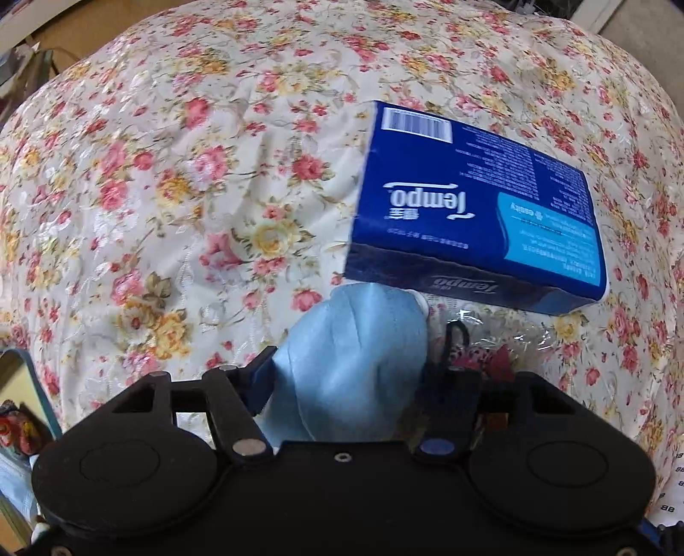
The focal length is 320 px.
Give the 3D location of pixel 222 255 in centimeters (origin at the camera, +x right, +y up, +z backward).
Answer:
(-6.9, 1.3, -17.0)

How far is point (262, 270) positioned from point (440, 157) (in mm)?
113

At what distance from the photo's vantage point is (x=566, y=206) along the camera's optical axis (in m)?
0.146

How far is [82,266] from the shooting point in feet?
0.518

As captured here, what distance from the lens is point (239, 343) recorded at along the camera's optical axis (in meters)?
0.161

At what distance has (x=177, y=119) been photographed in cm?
18.6

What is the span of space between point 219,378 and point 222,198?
0.123m

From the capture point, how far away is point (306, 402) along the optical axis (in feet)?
0.367

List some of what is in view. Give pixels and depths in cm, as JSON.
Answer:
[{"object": "blue cloth", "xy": [354, 359], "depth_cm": 11.1}, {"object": "blue tissue box", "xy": [475, 213], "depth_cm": 13.7}, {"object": "floral bed", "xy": [170, 192], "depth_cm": 17.5}]

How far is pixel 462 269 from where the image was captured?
14.1 centimetres

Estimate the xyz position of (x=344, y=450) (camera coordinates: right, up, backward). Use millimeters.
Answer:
(0, -36, -60)

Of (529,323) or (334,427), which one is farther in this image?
(529,323)

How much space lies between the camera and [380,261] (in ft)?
0.491

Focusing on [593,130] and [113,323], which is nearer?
[113,323]

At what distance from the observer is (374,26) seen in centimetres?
26.3

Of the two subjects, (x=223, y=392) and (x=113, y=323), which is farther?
(x=113, y=323)

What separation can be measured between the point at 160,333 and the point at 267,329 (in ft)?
0.206

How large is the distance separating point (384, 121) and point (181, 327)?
15.5 centimetres
